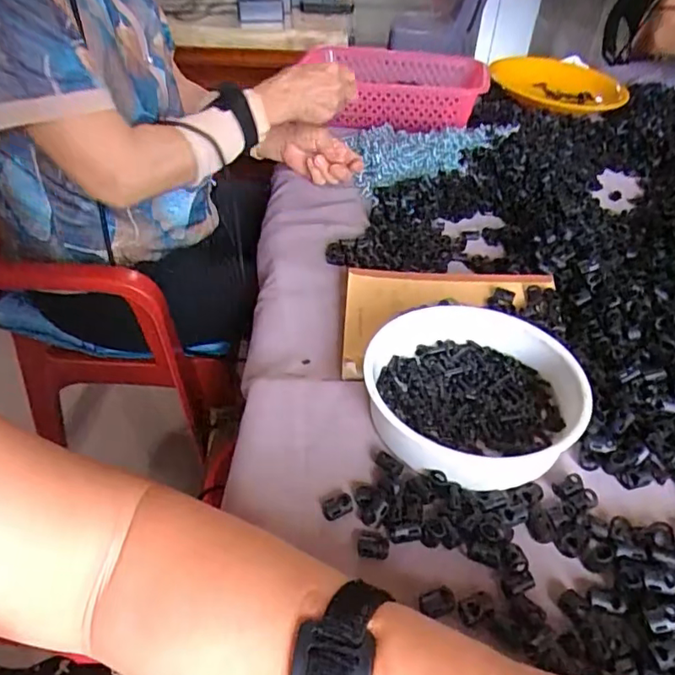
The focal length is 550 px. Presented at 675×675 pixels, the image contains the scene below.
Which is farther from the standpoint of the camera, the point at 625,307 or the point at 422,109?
the point at 422,109

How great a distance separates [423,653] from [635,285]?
16.97 inches

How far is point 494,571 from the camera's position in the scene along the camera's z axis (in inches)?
13.36

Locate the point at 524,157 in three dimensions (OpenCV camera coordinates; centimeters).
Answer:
(24.0, -23.1, 70.4)

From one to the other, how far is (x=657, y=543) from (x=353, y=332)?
28.1cm

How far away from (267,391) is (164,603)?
19.7 cm

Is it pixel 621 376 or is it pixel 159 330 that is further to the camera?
pixel 159 330

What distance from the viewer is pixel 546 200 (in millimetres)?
666

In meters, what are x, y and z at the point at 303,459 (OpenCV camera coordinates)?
(-0.025, 0.091, 0.410)

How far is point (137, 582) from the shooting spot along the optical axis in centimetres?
28.2

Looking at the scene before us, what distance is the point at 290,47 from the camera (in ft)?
4.725

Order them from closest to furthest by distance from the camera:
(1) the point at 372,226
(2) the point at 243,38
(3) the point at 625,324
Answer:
1. (3) the point at 625,324
2. (1) the point at 372,226
3. (2) the point at 243,38

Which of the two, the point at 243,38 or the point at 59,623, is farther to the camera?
the point at 243,38

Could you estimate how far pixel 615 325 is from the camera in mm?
497

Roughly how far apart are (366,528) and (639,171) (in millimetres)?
691

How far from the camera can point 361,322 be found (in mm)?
516

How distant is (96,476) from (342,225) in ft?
1.496

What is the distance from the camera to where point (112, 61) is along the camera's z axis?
24.70 inches

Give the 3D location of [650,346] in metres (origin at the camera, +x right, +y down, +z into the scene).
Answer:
(0.265, 0.008, 0.465)

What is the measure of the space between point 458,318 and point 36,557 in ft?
1.145

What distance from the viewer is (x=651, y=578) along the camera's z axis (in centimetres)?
32.8

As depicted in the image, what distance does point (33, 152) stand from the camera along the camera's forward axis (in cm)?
59.1

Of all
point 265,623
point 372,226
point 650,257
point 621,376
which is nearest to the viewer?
point 265,623
